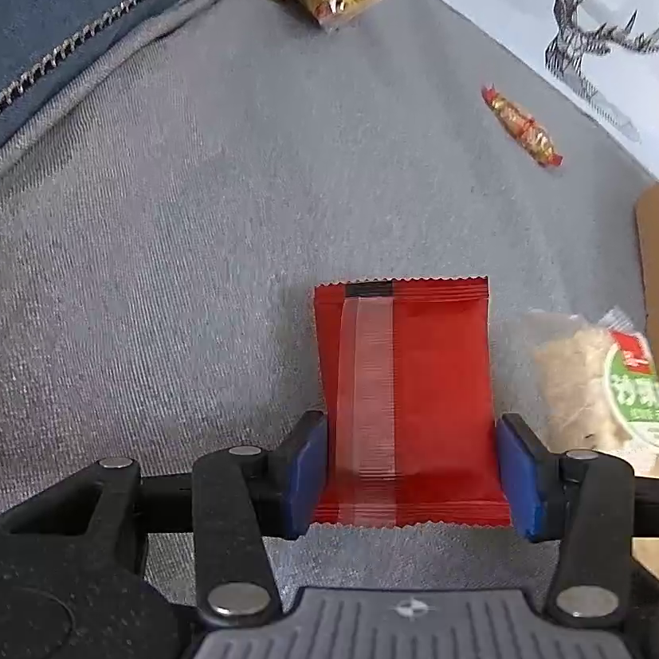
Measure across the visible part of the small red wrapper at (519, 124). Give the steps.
True span ≈ 7.3 cm
Opposite edges: (483, 88), (560, 165)
Apparent span = sqrt((560 - 483)^2 + (165 - 88)^2) = 109 px
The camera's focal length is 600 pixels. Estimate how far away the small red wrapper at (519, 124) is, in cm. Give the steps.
Distance from the camera = focal length * true span / apparent span = 600 * 7.3 / 109 = 40.2 cm
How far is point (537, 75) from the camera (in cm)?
46.8
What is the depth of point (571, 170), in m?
0.405
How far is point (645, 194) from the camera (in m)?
0.439
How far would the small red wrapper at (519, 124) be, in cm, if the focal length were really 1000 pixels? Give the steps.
Distance from the camera = focal length * true span / apparent span = 1000 * 7.3 / 109 = 67.0 cm
